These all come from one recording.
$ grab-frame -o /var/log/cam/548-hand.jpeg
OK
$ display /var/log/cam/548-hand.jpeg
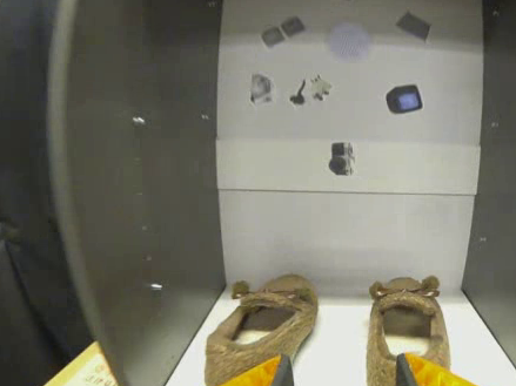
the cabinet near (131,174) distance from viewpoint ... 288 mm.
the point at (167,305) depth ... 341 mm.
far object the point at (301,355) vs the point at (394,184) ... The point at (394,184).
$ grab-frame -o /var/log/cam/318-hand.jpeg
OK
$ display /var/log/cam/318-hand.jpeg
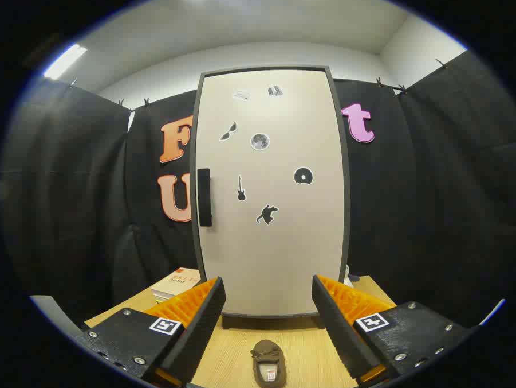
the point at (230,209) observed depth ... 417 mm.
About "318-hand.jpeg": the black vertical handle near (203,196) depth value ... 396 mm.
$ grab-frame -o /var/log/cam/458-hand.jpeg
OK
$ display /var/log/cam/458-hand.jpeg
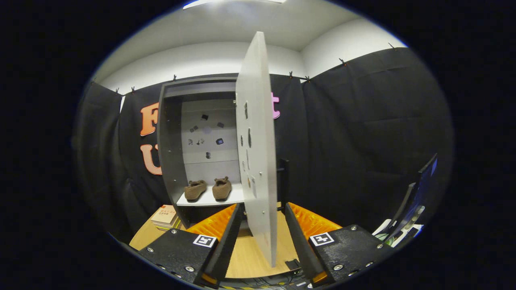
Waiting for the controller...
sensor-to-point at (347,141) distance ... 863 mm.
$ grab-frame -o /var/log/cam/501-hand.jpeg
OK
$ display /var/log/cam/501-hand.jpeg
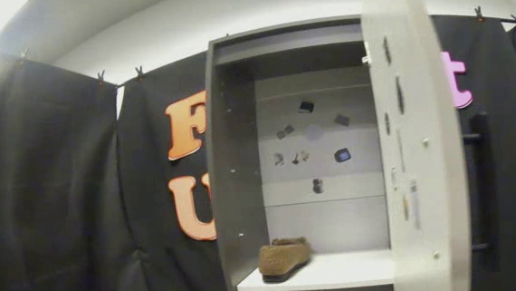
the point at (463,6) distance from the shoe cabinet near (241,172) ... 1378 mm.
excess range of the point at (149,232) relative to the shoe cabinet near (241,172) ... 442 mm.
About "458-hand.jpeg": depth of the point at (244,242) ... 523 mm.
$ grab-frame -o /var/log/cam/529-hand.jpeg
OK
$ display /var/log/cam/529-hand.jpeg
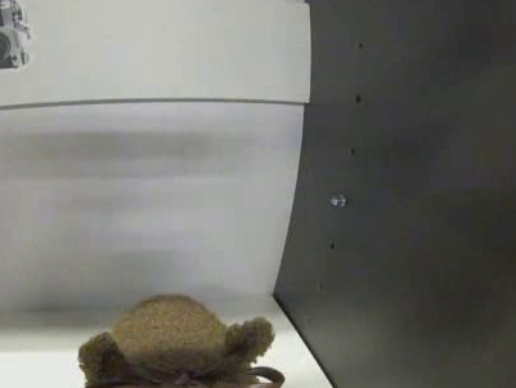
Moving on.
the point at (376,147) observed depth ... 201 mm.
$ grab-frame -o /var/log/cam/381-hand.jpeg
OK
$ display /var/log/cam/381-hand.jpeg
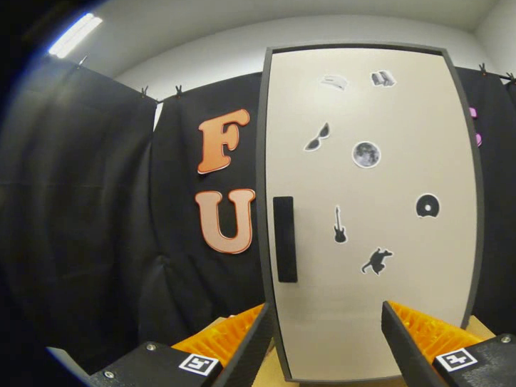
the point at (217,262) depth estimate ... 1049 mm.
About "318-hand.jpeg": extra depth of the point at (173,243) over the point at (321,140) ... 669 mm.
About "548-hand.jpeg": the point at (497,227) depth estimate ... 356 mm.
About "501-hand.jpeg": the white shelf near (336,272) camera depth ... 513 mm.
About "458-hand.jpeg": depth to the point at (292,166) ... 1152 mm.
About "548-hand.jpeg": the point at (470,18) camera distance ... 395 mm.
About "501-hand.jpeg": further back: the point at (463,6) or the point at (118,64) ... The point at (118,64).
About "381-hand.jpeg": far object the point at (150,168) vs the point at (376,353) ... The point at (150,168).
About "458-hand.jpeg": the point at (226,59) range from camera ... 994 mm.
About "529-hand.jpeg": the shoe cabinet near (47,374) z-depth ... 190 mm.
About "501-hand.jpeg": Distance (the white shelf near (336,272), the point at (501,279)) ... 768 mm.
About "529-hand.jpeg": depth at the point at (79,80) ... 198 mm.
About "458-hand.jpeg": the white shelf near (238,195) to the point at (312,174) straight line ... 871 mm.
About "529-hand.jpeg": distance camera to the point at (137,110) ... 215 mm.
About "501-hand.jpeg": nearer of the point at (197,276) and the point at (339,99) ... The point at (339,99).
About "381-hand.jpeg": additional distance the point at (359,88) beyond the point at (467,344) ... 279 mm.
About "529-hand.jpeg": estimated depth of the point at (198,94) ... 226 mm.
